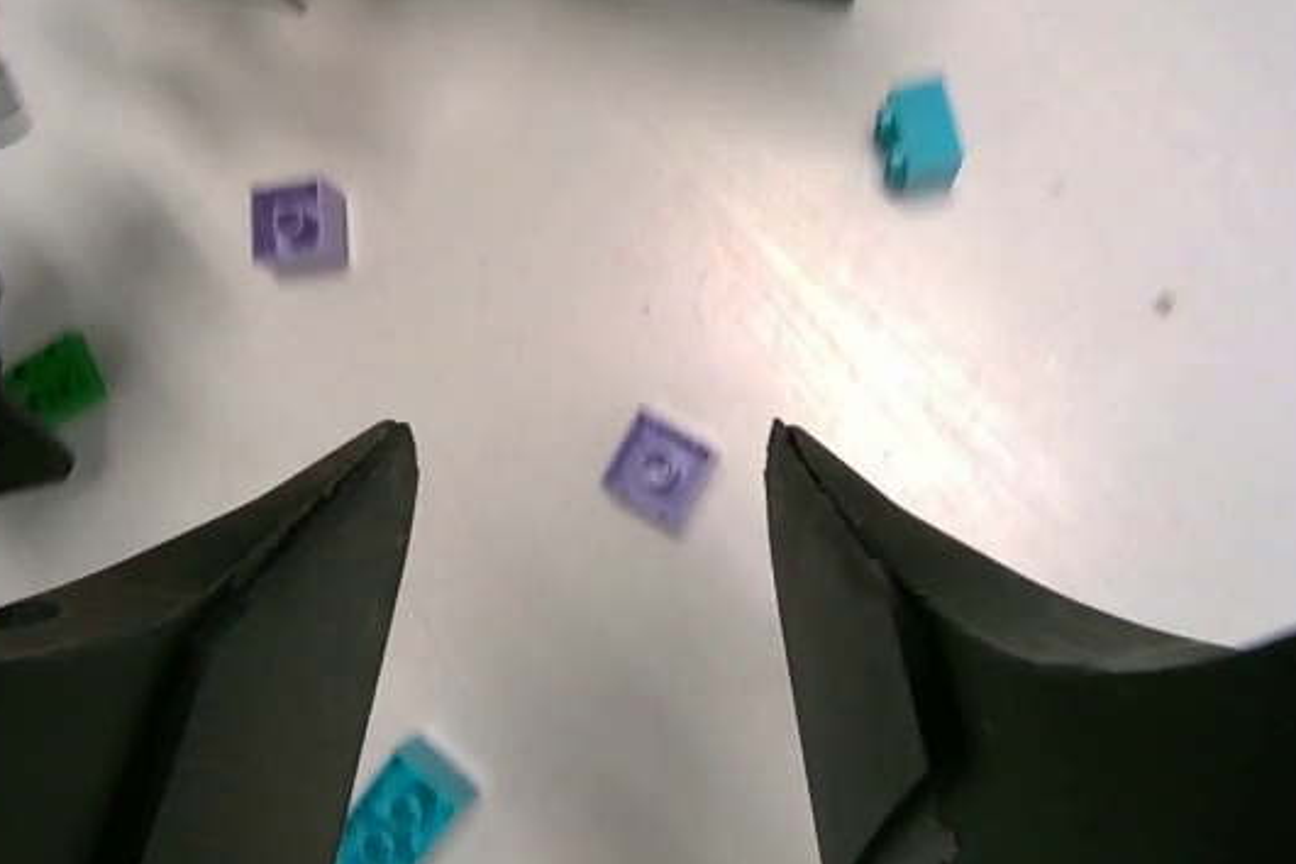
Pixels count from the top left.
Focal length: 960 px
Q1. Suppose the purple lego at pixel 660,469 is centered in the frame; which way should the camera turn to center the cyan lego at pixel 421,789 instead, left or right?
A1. Left

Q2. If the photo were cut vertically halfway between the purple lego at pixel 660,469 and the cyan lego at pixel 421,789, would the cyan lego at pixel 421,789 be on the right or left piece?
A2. Left

